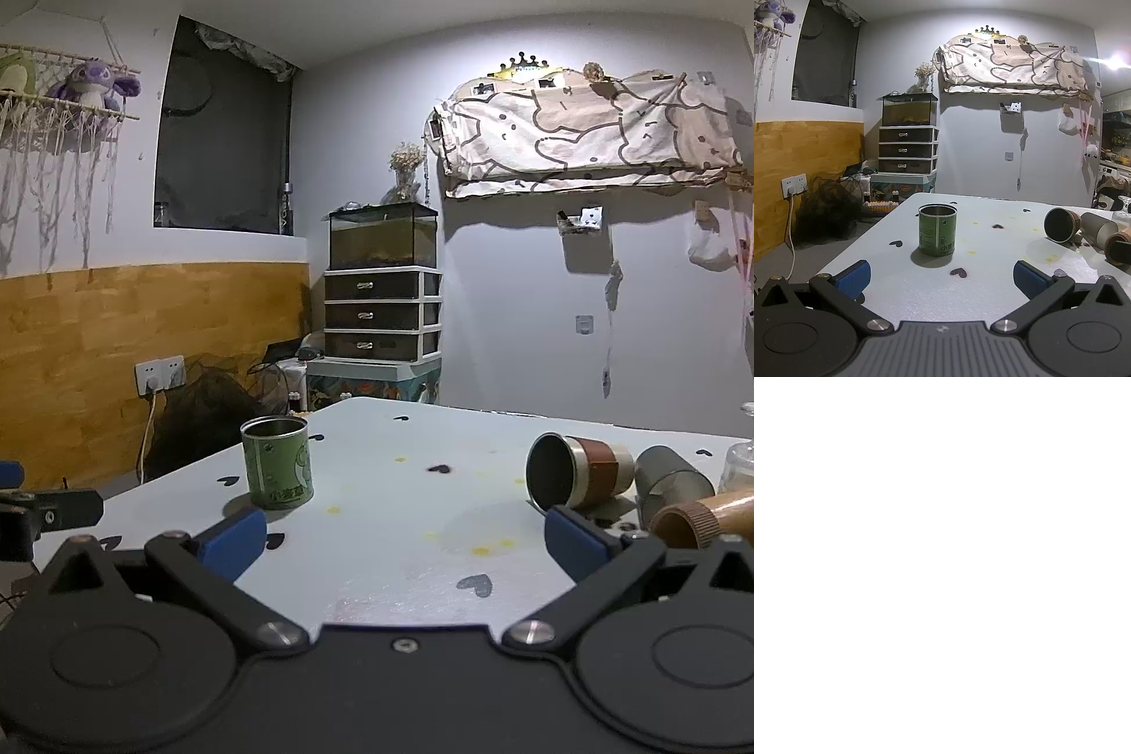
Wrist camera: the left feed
<question>in the picture how much farther away the point at 308,295 is than the plain grey cylinder near 670,482</question>
<answer>Around 134.9 centimetres.</answer>
<question>what depth is the wooden-looking cup near 715,519 at</question>
<answer>Around 22.5 centimetres.</answer>
<question>Next, the distance between the plain grey cylinder near 670,482 and the fish tank near 383,238.</question>
<answer>Around 112.1 centimetres.</answer>
<question>How far off is the fish tank near 383,238 from whoever took this picture?</question>
<answer>Around 126.9 centimetres.</answer>
<question>The point at 348,609 nearer to the lens than the point at 291,243? Return a boolean.</question>
<answer>True</answer>
<question>what is distance of the point at 538,554 to the camera</question>
<answer>Around 32.7 centimetres.</answer>
